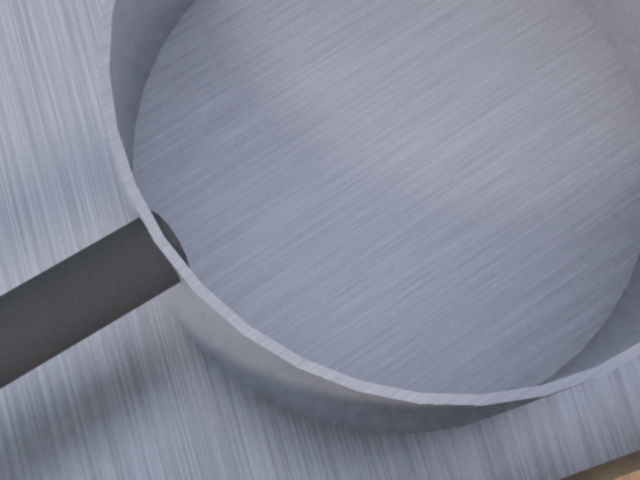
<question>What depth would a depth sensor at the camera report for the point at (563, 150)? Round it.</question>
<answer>It's about 54 centimetres away.</answer>
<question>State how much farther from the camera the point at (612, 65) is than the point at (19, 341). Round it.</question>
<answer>About 16 centimetres further away.</answer>
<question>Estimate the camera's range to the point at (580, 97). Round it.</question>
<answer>The depth is 55 centimetres.</answer>
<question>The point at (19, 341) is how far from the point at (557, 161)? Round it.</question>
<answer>It comes to 23 centimetres.</answer>
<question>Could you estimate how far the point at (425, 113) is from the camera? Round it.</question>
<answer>Close to 54 centimetres.</answer>
